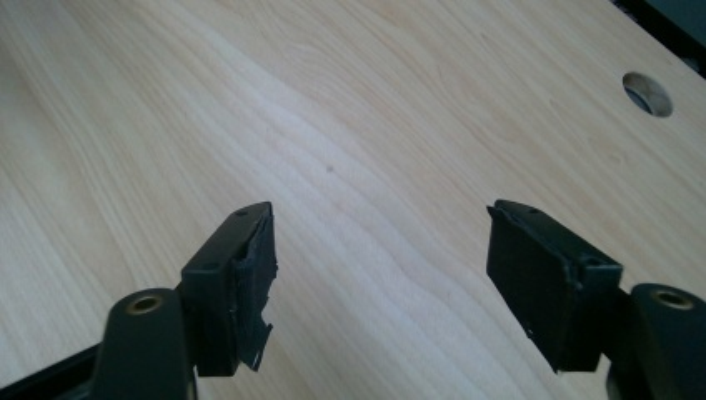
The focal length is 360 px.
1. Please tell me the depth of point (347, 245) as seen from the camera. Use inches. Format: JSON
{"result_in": 7}
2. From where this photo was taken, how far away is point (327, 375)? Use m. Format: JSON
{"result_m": 0.16}
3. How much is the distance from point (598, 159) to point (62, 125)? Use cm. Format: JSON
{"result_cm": 33}
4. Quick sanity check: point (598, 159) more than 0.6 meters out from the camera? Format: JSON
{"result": false}
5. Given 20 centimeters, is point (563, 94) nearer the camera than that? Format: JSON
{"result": false}
